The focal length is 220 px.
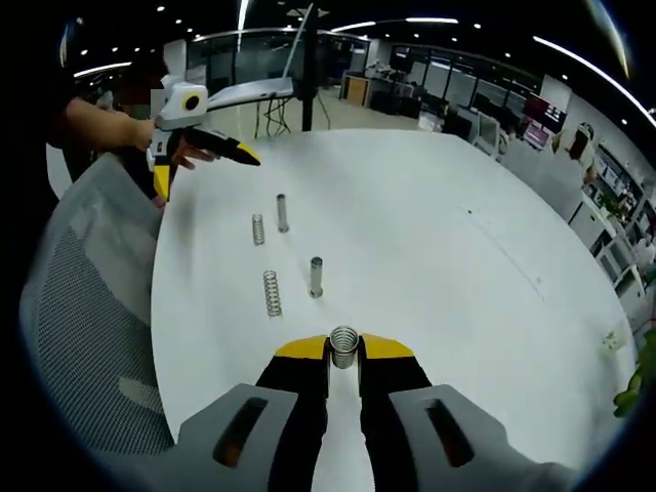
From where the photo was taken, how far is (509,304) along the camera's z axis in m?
0.250

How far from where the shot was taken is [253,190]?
0.377 m

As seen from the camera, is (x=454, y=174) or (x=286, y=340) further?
(x=454, y=174)

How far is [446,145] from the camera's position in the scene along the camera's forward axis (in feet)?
2.456

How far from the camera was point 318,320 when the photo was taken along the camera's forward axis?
0.222 m

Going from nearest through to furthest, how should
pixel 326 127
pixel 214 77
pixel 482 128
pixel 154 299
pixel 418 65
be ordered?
pixel 154 299
pixel 482 128
pixel 326 127
pixel 214 77
pixel 418 65

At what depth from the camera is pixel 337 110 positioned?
4033 mm

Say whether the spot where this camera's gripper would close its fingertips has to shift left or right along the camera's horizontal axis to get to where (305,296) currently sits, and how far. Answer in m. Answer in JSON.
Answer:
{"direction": "left", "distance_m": 0.039}

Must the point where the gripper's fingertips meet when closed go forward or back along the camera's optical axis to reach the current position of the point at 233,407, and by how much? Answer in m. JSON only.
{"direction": "back", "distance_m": 0.081}

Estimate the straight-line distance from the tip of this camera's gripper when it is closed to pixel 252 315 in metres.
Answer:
0.133

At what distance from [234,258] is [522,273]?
1.613 ft

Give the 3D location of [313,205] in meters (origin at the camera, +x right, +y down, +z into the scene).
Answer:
(-0.040, -0.063, 0.359)

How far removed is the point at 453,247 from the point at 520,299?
15.7 centimetres

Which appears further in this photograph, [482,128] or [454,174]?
[482,128]

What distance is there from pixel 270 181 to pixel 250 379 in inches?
13.64

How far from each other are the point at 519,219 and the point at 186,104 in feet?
2.454

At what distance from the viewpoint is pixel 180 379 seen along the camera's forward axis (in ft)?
0.481

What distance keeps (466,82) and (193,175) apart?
6158 mm

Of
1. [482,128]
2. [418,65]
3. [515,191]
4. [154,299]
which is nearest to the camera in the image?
[154,299]

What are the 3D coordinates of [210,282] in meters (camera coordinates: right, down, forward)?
(-0.157, 0.049, 0.236)

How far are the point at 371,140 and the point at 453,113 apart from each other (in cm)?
474.5

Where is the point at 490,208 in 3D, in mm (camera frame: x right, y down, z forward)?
(384, -87, 442)

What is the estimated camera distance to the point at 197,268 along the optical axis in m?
0.247

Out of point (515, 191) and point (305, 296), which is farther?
point (515, 191)

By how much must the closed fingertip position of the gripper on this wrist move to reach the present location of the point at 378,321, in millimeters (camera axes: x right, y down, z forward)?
(42, 25, 102)

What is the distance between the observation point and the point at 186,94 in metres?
0.183

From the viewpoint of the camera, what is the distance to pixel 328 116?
11.590 ft
